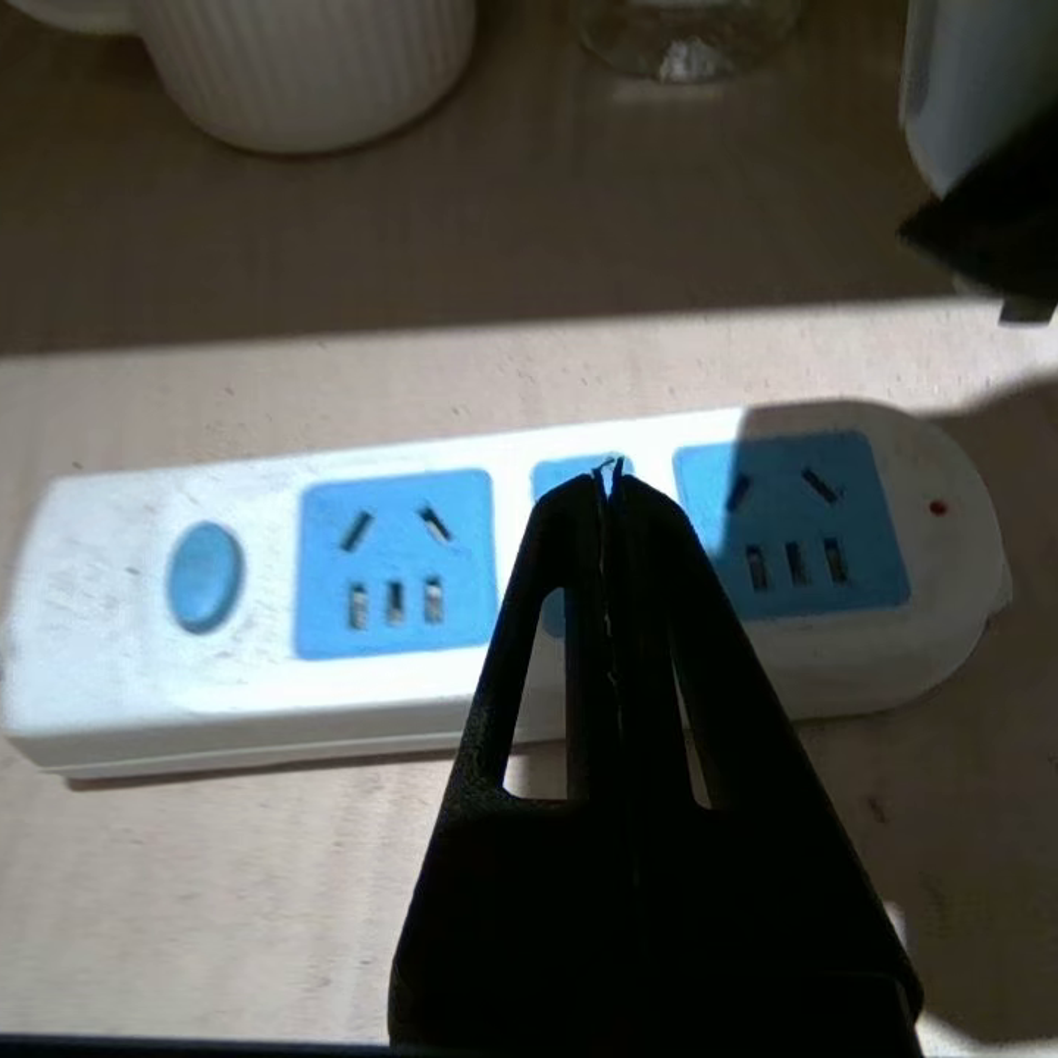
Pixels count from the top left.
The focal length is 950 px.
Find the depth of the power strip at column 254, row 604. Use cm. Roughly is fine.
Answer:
The camera is 16 cm from the power strip at column 254, row 604.
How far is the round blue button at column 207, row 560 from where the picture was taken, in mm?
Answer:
I'd estimate 158 mm.
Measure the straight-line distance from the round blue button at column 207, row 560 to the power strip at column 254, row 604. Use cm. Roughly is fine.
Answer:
Around 1 cm, point to point.
